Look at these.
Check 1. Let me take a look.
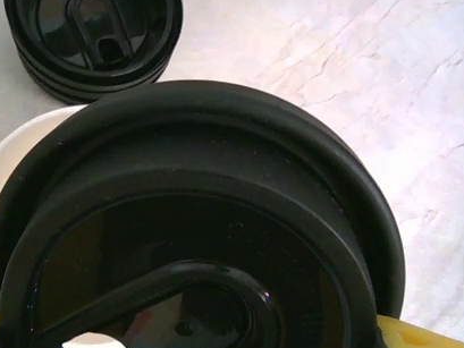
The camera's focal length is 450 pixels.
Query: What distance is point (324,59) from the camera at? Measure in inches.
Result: From where the picture was taken, point (324,59) is about 13.9 inches away.
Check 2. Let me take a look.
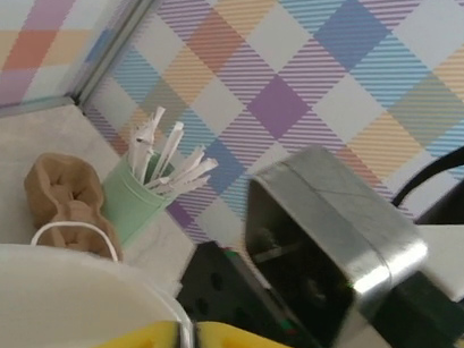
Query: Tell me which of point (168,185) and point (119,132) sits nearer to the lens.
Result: Measured from the camera, the closer of point (168,185) and point (119,132) is point (168,185).
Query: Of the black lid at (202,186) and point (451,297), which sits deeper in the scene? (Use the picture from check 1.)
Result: Between point (451,297) and the black lid at (202,186), the one that lies farther from the camera is point (451,297).
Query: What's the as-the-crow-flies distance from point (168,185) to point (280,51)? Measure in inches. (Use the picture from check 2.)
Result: Measured point to point, point (168,185) and point (280,51) are 12.8 inches apart.
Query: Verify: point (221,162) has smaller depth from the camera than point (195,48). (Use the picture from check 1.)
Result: Yes.
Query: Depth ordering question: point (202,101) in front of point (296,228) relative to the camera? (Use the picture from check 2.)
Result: No.
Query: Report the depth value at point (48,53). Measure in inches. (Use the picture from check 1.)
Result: The camera depth at point (48,53) is 8.1 inches.
